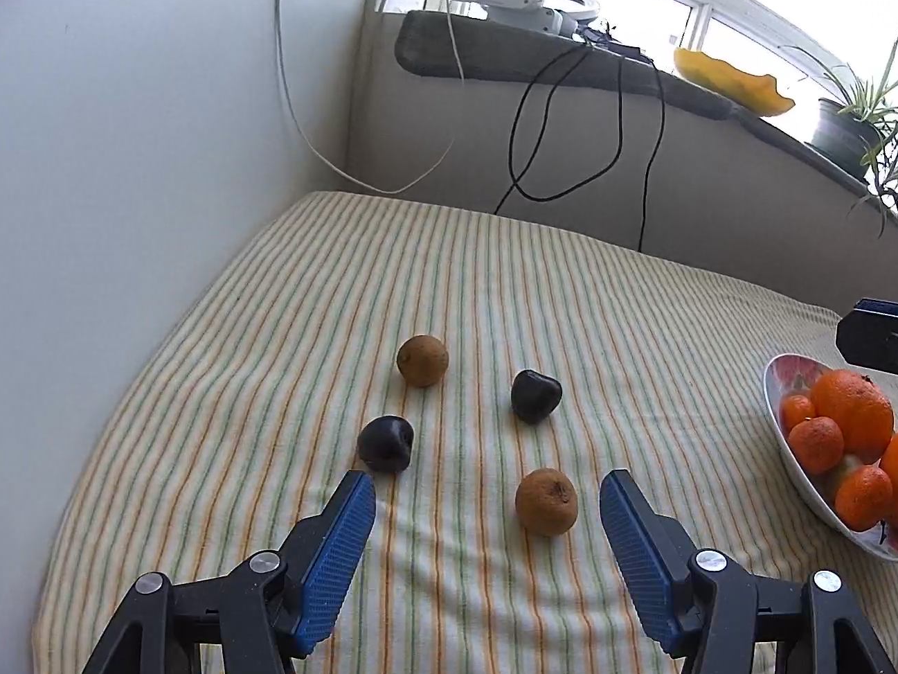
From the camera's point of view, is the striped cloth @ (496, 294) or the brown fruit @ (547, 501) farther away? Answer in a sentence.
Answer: The more distant is the striped cloth.
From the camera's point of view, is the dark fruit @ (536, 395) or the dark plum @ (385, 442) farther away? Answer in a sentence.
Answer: The more distant is the dark fruit.
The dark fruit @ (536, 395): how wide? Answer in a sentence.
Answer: I'd estimate 2.4 cm.
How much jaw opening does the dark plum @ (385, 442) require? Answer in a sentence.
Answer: It measures about 2.3 cm.
